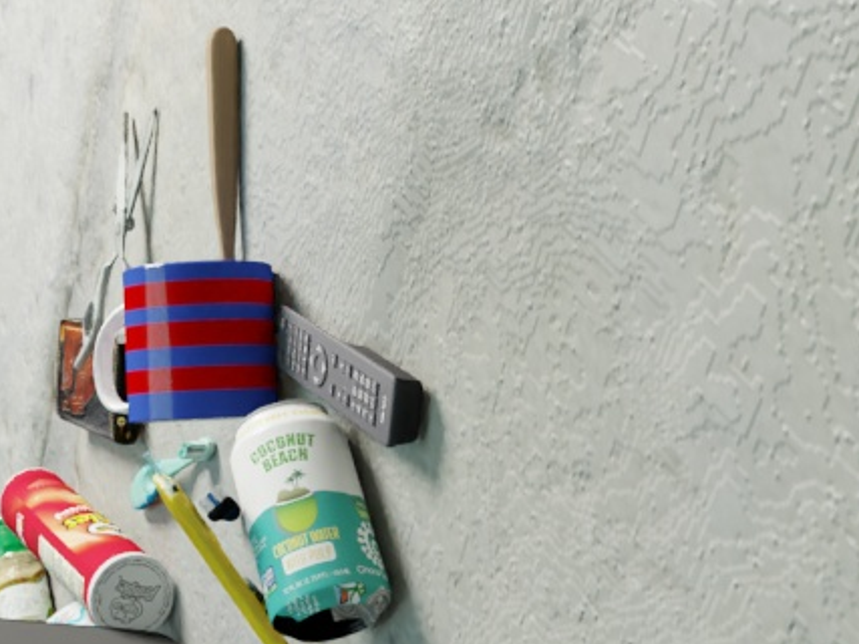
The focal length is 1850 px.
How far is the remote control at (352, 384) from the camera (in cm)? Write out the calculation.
Opposite edges: (278, 336), (424, 427)
Physical size across the view ≈ 7.7 cm
Size in pixels = √((424 - 278)² + (427 - 336)²) = 172 px
Distance from the camera = focal length × physical size / size in pixels = 1850 × 7.7 / 172 = 82.8 cm
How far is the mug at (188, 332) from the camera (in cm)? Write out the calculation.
Opposite edges: (198, 261), (198, 419)
Physical size across the view ≈ 7.9 cm
Size in pixels = 419 - 261 = 158 px
Distance from the camera = focal length × physical size / size in pixels = 1850 × 7.9 / 158 = 92.5 cm
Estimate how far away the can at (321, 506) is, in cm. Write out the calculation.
Opposite edges: (272, 404), (339, 638)
Physical size across the view ≈ 11.0 cm
Size in pixels = √((339 - 272)² + (638 - 404)²) = 243 px
Distance from the camera = focal length × physical size / size in pixels = 1850 × 11.0 / 243 = 83.7 cm
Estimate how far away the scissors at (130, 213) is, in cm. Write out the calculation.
Opposite edges: (135, 119), (76, 371)
Physical size across the view ≈ 15.5 cm
Size in pixels = √((135 - 76)² + (371 - 119)²) = 259 px
Distance from the camera = focal length × physical size / size in pixels = 1850 × 15.5 / 259 = 110.7 cm
